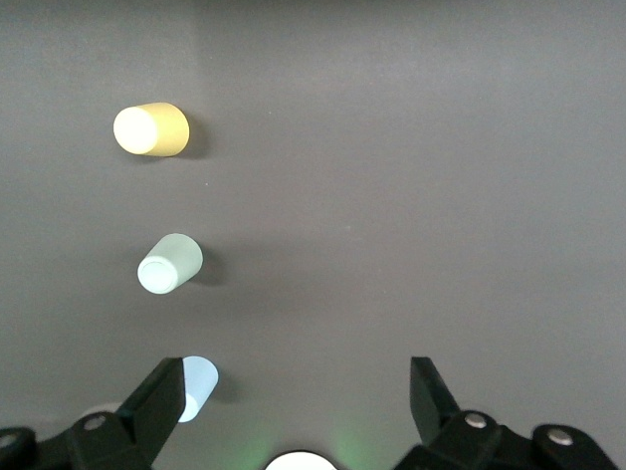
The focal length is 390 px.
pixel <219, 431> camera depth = 703 mm
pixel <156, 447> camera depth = 126 mm
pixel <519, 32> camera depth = 511 mm
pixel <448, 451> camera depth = 93 mm
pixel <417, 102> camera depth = 538 mm
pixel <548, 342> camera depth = 640 mm
